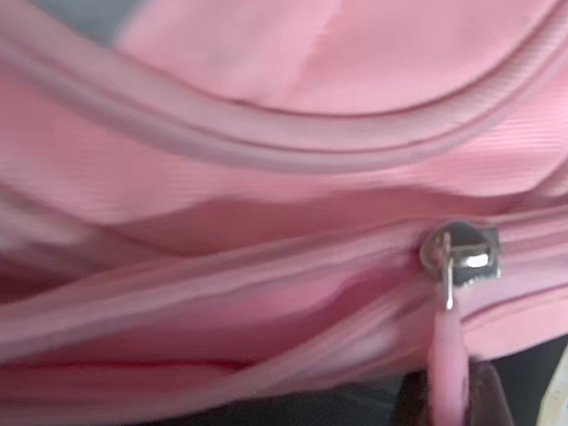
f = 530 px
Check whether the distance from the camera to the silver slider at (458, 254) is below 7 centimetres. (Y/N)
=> N
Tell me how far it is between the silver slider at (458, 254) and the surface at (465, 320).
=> about 1.7 centimetres
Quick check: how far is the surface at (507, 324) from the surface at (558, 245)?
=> about 1.7 centimetres
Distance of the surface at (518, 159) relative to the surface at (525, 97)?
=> about 1.2 centimetres
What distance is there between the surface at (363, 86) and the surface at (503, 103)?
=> about 2.6 centimetres
